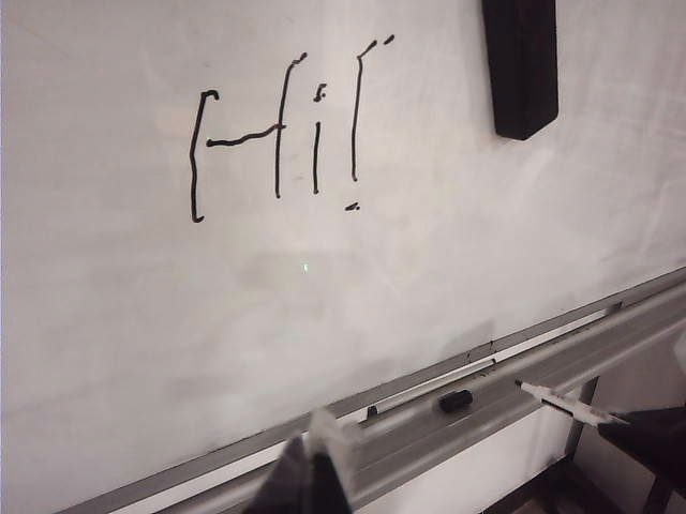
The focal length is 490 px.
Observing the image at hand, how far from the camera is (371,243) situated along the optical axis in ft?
1.262

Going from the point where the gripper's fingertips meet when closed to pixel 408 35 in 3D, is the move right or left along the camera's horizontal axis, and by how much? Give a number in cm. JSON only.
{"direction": "right", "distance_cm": 4.8}

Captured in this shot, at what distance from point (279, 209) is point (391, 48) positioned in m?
0.131

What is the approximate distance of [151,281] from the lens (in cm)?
29.0

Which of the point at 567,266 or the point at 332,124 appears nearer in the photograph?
the point at 332,124

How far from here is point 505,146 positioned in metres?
0.435

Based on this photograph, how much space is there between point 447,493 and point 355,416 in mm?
882

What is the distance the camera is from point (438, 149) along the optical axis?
38.8 centimetres

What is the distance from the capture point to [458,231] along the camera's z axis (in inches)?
17.40

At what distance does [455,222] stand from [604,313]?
1.270ft

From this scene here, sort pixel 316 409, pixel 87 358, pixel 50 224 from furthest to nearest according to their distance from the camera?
pixel 316 409 → pixel 87 358 → pixel 50 224

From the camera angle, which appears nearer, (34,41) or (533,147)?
(34,41)

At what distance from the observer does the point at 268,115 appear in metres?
0.293

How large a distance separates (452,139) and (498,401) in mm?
288

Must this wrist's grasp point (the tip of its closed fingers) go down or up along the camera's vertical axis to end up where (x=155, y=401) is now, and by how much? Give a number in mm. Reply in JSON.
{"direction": "down", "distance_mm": 57}

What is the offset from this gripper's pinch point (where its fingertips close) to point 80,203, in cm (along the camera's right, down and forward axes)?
(-13.0, -6.6, 15.6)

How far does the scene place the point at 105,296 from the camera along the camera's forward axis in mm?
277

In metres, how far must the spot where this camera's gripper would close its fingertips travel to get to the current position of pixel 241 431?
0.312

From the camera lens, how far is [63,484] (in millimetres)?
307

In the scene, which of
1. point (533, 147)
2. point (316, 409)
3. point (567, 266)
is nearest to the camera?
point (316, 409)

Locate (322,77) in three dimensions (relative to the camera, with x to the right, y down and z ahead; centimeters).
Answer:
(-1.9, -11.3, 30.4)

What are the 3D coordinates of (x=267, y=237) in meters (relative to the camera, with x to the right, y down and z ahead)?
(-0.057, -0.014, 0.325)

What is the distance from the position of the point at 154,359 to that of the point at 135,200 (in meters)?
0.106

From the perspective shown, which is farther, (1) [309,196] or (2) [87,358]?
(1) [309,196]

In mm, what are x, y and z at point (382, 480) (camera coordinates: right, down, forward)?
(25, 188, 413)

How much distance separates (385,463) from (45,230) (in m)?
0.324

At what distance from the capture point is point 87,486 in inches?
12.54
